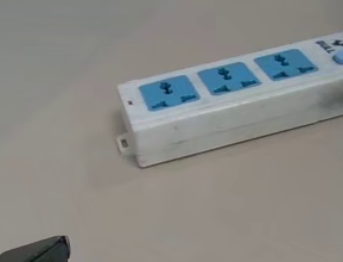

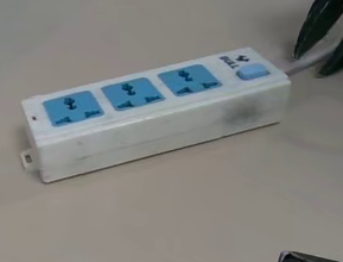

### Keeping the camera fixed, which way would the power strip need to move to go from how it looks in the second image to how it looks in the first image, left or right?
right

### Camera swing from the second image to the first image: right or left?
left

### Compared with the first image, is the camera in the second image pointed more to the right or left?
right

